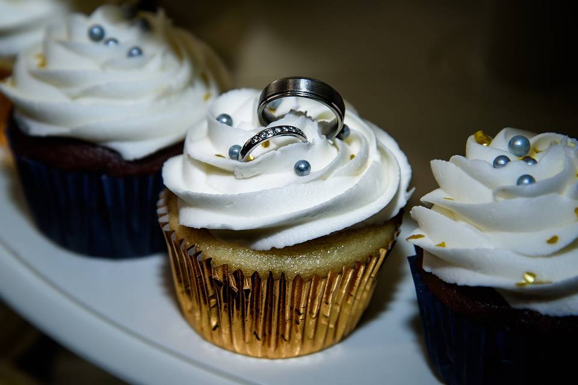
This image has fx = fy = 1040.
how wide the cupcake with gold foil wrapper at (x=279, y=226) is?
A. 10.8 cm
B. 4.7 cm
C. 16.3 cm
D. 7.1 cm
D
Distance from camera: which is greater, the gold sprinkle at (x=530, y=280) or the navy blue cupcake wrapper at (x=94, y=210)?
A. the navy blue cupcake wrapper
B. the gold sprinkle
A
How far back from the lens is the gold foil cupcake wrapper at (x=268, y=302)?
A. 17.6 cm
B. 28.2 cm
B
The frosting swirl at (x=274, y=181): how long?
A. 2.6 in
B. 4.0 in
A
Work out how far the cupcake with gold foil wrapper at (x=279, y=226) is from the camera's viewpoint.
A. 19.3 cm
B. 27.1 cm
B
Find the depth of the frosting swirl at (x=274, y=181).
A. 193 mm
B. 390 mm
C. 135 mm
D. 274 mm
D
